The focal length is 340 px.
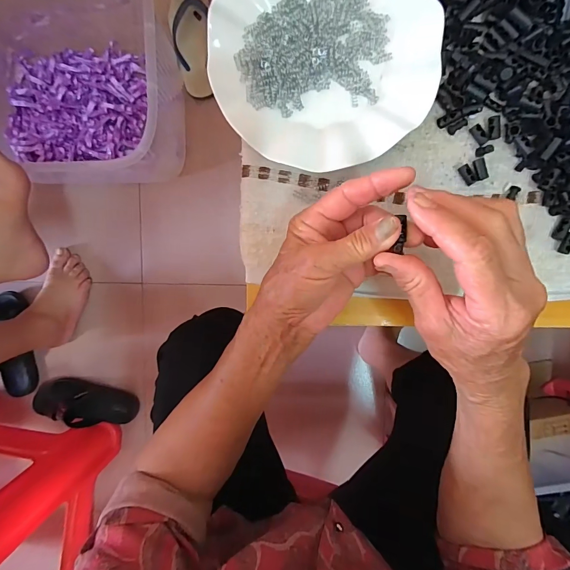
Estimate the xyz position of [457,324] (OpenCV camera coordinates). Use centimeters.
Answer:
(11.0, 2.5, 21.6)

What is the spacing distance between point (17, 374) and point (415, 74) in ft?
3.225

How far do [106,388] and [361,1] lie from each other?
87.4 centimetres

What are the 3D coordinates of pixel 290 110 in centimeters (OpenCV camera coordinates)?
(0.5, -15.1, 29.5)

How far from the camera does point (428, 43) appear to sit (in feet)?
0.902

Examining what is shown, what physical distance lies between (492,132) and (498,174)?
0.035m

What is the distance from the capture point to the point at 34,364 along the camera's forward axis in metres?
0.821

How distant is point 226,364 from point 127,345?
66.0cm

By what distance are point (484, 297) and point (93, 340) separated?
0.904 metres

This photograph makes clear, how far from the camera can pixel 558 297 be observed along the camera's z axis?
306 millimetres

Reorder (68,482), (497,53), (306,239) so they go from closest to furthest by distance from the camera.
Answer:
(306,239), (497,53), (68,482)

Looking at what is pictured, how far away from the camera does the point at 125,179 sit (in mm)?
785

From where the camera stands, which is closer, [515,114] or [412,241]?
[412,241]

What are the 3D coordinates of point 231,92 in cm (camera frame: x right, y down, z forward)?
(-4.5, -16.1, 28.3)

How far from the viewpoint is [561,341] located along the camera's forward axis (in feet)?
2.586

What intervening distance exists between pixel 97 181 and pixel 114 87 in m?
0.208

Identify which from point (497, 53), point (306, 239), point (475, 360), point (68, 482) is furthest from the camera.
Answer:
point (68, 482)

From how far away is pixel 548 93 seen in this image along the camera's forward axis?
28.3 cm

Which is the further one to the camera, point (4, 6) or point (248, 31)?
point (4, 6)

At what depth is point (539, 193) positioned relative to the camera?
29.4cm

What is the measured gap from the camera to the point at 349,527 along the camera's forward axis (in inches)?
13.41

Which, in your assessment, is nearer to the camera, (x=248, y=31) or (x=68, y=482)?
(x=248, y=31)

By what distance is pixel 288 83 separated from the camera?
0.946ft
